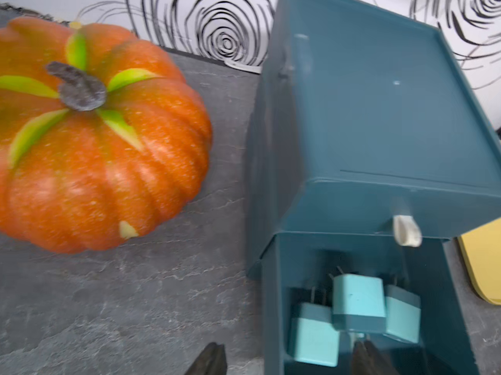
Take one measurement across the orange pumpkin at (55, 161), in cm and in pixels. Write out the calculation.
True span: about 21.2 cm
Edge pixels: (18, 238), (121, 27)
Span in pixels = sqrt((121 - 18)^2 + (238 - 27)^2) = 235 px
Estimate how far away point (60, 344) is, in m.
0.251
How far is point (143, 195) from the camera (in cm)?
23.5
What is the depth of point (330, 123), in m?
0.168
